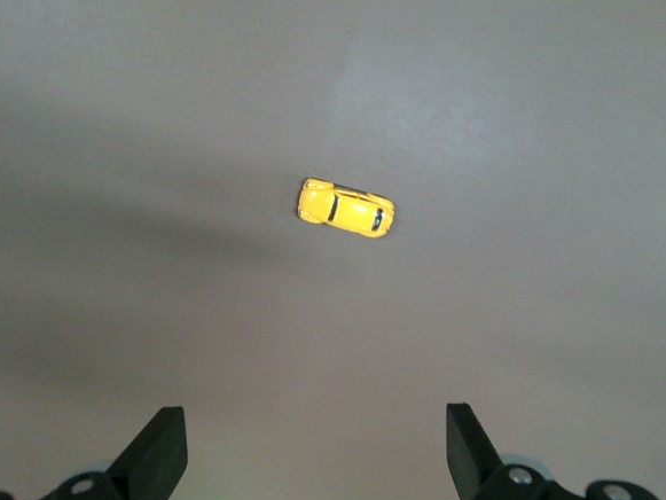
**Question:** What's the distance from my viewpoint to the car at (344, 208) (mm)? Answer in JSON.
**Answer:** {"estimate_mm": 465}

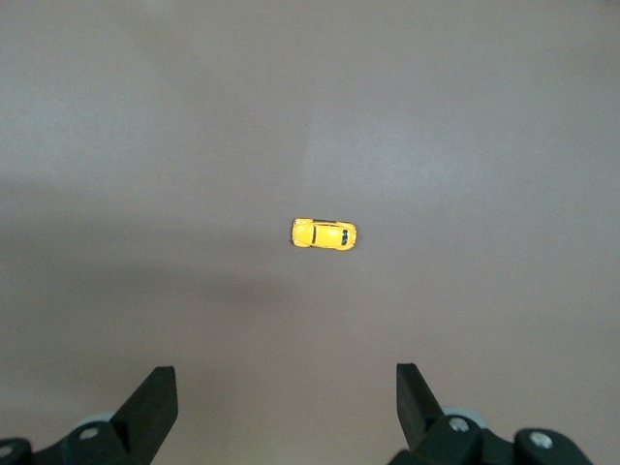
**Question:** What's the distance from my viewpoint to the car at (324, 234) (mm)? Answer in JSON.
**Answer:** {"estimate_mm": 599}

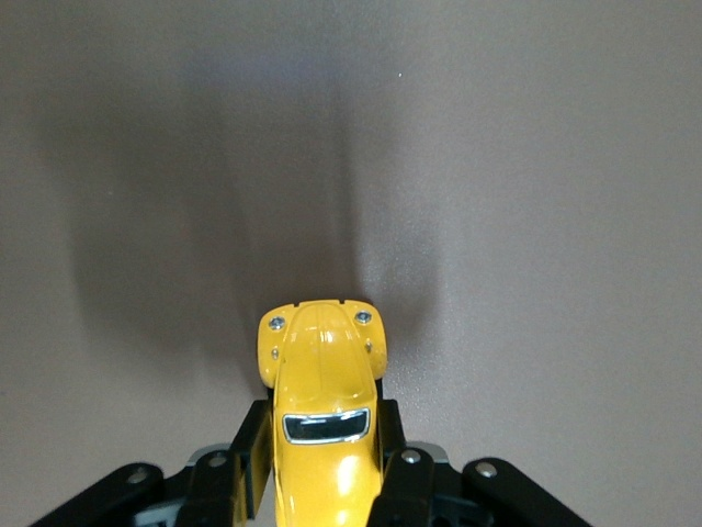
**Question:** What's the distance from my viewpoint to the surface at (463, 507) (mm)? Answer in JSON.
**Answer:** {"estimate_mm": 104}

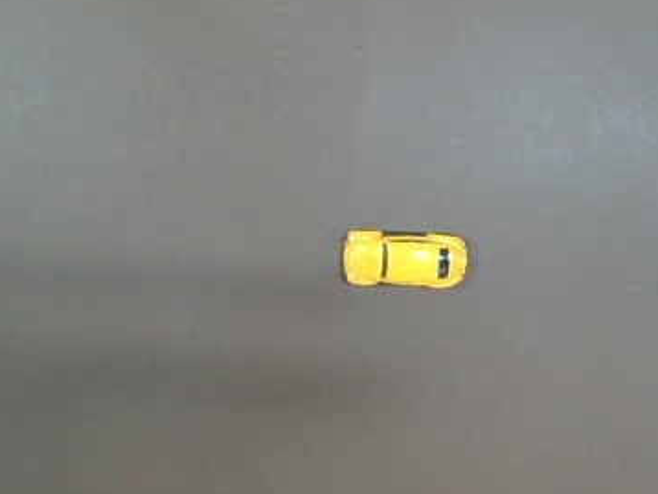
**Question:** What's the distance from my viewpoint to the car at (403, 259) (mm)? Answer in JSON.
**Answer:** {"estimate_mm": 584}

